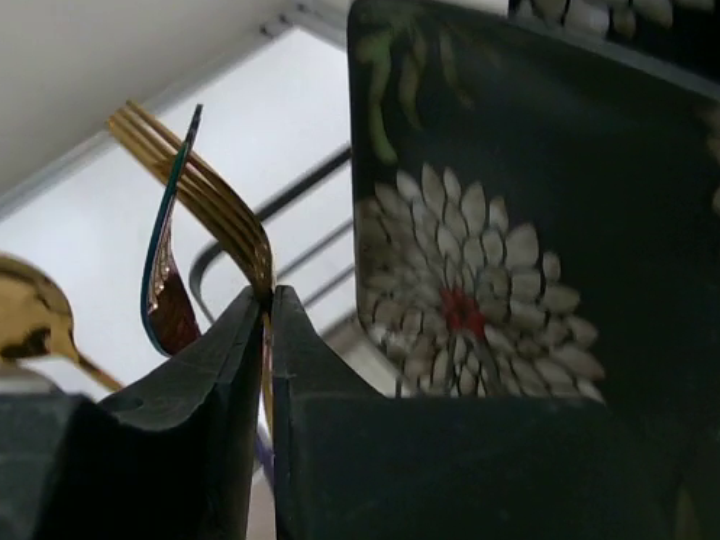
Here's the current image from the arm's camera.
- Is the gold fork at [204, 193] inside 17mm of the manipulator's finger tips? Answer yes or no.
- no
